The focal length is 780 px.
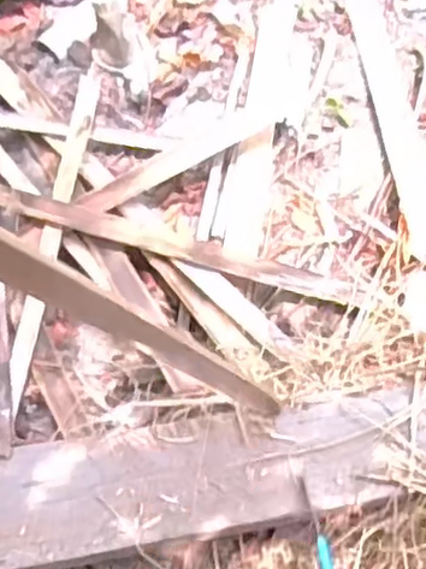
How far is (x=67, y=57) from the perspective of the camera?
114.2cm

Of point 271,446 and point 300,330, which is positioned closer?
point 271,446

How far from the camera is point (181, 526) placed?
670 millimetres

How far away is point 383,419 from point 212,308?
8.98 inches

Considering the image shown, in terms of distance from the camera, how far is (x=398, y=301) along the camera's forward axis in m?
0.832

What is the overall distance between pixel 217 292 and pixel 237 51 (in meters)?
0.388

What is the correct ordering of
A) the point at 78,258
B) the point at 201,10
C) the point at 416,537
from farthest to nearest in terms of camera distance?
1. the point at 201,10
2. the point at 78,258
3. the point at 416,537

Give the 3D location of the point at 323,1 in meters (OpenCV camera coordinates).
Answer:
(0.153, -0.385, 1.100)

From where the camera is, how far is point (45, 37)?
1163 millimetres

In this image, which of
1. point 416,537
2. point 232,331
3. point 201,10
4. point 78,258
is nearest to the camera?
point 416,537

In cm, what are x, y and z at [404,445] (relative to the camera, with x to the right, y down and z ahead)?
(17.2, 14.4, 68.1)

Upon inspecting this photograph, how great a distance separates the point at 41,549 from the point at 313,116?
612 millimetres

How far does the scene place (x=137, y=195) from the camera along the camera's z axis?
96.1 cm

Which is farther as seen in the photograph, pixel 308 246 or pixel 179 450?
pixel 308 246

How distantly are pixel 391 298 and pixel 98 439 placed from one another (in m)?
0.344

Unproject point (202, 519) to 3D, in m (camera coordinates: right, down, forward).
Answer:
(-0.009, 0.203, 0.670)

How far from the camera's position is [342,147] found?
98.4 centimetres

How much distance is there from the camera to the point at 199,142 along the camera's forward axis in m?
0.957

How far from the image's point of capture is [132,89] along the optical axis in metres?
1.092

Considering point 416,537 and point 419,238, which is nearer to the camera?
point 416,537

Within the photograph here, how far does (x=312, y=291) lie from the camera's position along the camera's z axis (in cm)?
85.2

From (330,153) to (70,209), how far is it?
324mm

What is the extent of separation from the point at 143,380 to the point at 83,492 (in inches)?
7.94
